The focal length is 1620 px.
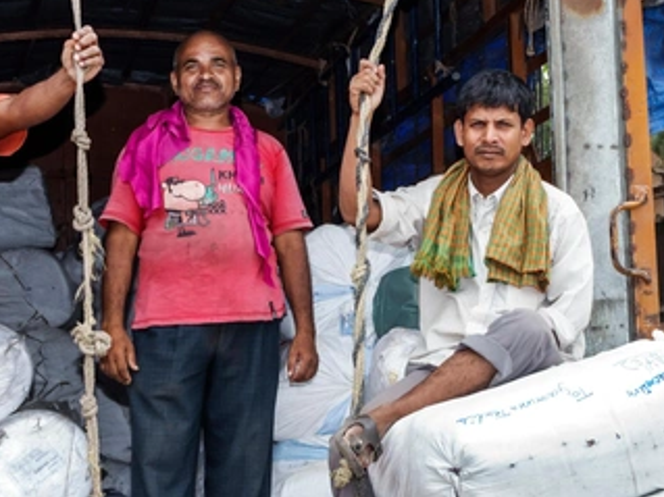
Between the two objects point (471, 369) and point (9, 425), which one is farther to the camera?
point (9, 425)

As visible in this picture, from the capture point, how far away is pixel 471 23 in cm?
607

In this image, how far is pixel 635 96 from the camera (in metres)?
4.05

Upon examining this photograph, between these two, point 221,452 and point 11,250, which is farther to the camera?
point 11,250

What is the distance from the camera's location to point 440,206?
13.9 feet

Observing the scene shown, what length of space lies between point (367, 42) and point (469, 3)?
923mm

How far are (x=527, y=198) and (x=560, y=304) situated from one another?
272 millimetres

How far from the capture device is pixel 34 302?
18.4 feet

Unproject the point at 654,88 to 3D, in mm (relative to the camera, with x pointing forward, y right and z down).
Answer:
(4635, 920, -457)

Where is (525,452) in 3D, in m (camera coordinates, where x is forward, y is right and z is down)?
(3.43, 0.41, 0.43)

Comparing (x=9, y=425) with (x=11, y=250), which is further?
(x=11, y=250)

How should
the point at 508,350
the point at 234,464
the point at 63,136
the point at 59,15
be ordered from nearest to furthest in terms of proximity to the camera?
the point at 508,350 → the point at 234,464 → the point at 63,136 → the point at 59,15

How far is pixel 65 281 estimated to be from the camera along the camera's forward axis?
225 inches

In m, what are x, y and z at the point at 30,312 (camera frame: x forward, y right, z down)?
(5.60, -1.04, 0.22)

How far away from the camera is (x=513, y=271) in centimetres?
396

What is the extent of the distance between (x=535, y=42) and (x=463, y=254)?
4.44 feet

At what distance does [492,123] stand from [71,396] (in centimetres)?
191

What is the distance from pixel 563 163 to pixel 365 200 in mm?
504

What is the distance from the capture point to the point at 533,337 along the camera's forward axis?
382cm

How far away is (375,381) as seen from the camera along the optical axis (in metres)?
4.72

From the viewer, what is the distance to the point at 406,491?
11.7 ft

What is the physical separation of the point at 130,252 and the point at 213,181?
31 cm

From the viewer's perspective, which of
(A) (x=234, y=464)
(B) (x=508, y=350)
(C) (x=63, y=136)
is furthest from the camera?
(C) (x=63, y=136)
